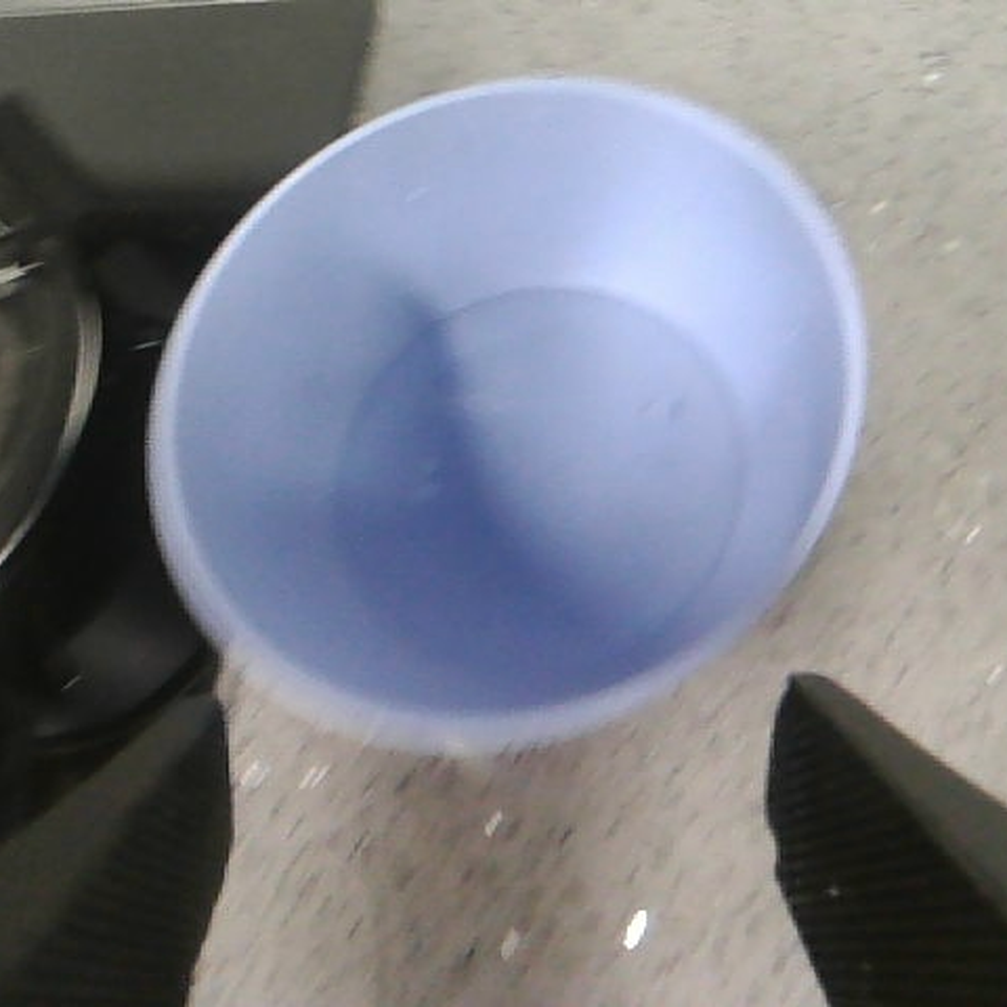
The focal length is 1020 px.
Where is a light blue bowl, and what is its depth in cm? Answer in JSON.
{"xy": [512, 382], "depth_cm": 27.3}
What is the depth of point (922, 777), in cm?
9.0
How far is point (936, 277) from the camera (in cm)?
28.1
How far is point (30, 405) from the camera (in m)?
0.311
